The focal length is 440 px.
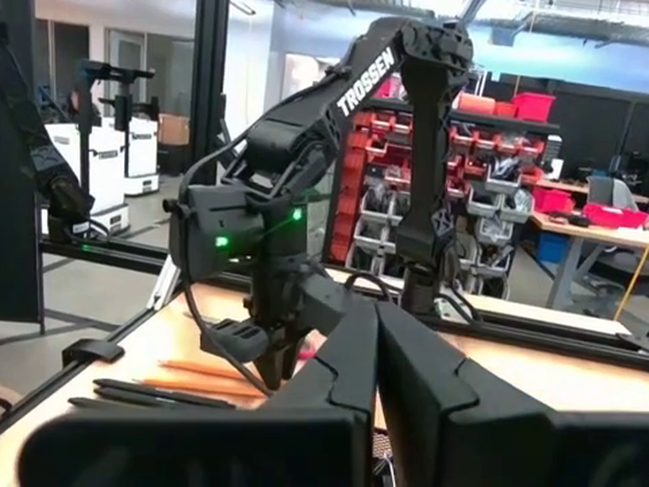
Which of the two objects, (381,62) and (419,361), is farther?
(381,62)

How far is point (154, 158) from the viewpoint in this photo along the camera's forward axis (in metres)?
3.752

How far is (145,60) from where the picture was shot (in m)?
4.095

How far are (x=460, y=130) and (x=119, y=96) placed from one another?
253.6cm

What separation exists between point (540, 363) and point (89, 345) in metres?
0.575

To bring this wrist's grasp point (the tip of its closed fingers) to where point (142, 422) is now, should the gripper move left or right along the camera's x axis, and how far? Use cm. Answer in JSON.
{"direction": "left", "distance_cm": 2.6}

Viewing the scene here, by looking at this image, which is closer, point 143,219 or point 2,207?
point 2,207

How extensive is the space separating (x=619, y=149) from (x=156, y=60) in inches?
165.82

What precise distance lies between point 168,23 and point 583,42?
3.928m

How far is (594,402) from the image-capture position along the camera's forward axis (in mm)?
527

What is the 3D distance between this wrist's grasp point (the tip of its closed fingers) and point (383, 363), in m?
0.023

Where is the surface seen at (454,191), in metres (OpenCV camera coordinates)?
(0.644, -0.257, 2.149)

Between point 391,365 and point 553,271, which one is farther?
point 553,271

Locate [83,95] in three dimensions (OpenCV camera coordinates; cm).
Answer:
(-150.4, -92.2, 272.7)

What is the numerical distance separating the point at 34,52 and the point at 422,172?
172.6cm

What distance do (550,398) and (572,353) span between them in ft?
0.464

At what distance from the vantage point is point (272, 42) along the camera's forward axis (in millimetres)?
4526

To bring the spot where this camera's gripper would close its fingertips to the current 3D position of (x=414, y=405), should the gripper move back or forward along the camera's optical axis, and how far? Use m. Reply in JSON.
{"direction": "back", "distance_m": 0.040}

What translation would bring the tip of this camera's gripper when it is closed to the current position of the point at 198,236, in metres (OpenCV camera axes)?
(-0.110, -0.025, 0.231)

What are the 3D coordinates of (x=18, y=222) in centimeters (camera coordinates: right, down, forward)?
(-126.7, -8.7, 181.1)

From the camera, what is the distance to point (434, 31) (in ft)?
1.557

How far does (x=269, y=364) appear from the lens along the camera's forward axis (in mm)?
416

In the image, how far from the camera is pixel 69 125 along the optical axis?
2.637 meters

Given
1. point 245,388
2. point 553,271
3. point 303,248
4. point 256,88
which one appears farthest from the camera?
point 256,88

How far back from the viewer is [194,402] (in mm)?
425

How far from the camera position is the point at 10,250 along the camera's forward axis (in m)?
1.833

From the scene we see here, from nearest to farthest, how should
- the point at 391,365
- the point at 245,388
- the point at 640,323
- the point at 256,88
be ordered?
the point at 391,365 → the point at 245,388 → the point at 640,323 → the point at 256,88
